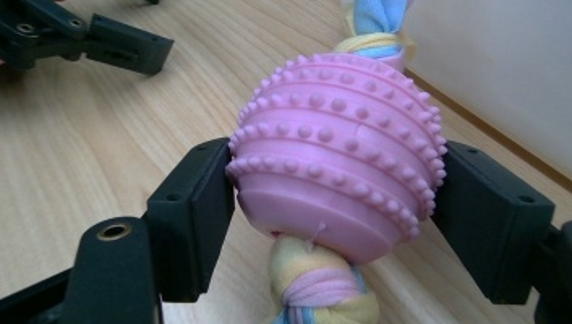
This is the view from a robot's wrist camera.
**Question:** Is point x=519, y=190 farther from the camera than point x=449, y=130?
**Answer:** Nope.

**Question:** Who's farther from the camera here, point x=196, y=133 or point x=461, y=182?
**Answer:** Point x=196, y=133, it's more distant.

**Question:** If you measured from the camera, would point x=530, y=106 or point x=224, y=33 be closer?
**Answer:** Should be point x=530, y=106.

